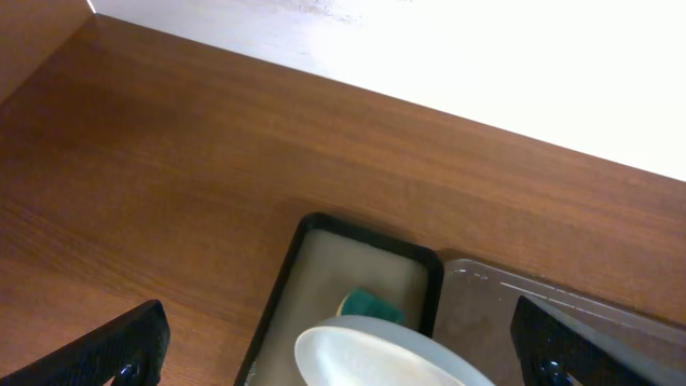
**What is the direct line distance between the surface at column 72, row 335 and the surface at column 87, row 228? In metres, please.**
0.131 m.

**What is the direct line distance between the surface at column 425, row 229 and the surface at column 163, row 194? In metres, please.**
0.366 m.

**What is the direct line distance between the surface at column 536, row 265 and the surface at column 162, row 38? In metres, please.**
0.715 m.

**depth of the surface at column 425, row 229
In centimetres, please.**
49.7 cm.

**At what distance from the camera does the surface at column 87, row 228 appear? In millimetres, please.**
444 mm.

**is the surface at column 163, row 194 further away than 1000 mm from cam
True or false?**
False.

